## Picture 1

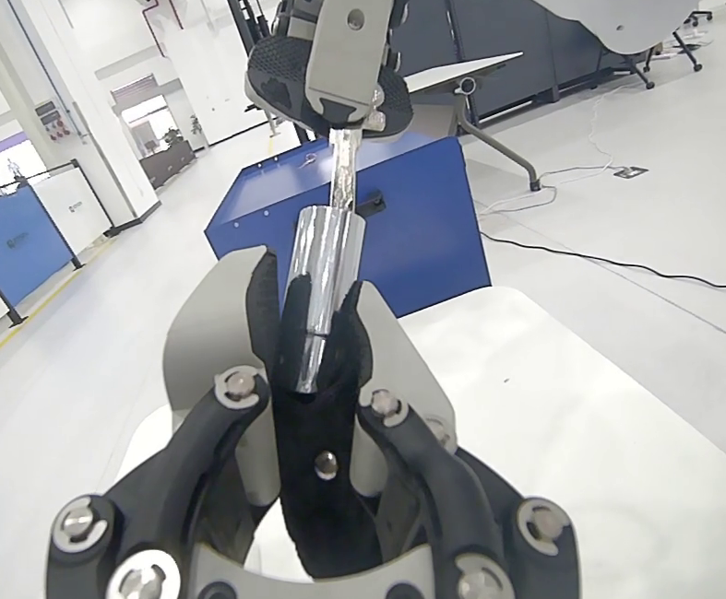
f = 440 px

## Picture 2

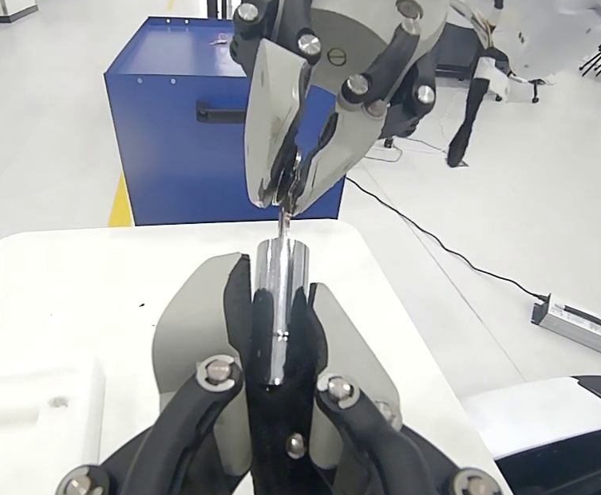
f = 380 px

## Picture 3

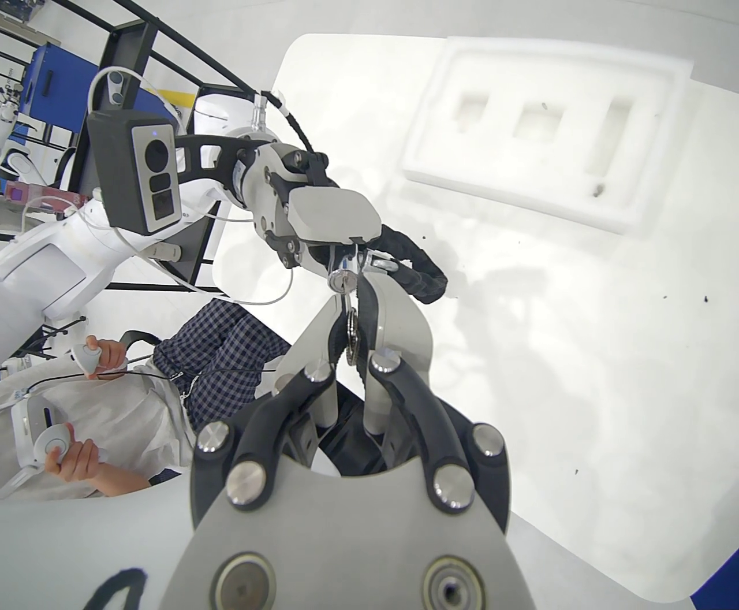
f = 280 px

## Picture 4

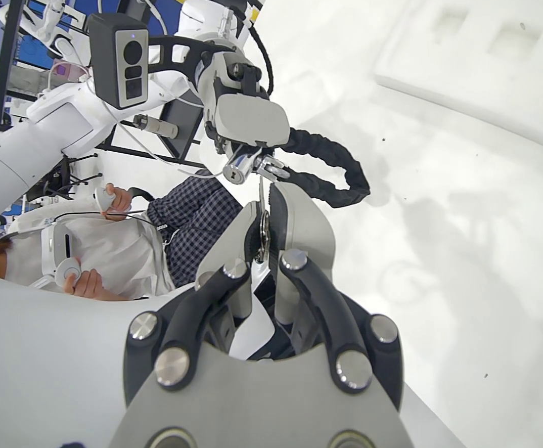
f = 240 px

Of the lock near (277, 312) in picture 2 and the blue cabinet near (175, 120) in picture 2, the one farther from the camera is the blue cabinet.
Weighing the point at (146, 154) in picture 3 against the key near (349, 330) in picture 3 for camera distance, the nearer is the key near (349, 330) in picture 3.
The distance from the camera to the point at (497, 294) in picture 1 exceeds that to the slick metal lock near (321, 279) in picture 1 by 54 centimeters.
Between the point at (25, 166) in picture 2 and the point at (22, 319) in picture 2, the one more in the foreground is the point at (22, 319) in picture 2.
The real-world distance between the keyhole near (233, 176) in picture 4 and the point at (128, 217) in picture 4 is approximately 89 centimeters.
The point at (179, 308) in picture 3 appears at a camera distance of 172 centimeters.
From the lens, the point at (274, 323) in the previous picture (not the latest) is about 58 centimeters away.
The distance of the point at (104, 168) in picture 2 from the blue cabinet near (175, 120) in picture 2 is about 167 centimeters.
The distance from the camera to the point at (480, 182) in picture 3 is 37 centimeters.
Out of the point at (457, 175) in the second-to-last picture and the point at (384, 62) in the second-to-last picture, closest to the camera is the point at (457, 175) in the second-to-last picture.
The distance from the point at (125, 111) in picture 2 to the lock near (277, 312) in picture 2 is 61 centimeters.
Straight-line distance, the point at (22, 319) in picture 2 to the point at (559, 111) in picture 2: 455 centimeters.
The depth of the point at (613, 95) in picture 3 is 30 centimeters.
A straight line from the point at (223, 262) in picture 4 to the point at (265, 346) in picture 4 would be 47 centimeters long.
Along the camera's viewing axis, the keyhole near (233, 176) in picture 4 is 17 centimeters out.
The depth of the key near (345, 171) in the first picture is 14 centimeters.
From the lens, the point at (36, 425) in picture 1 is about 197 centimeters away.
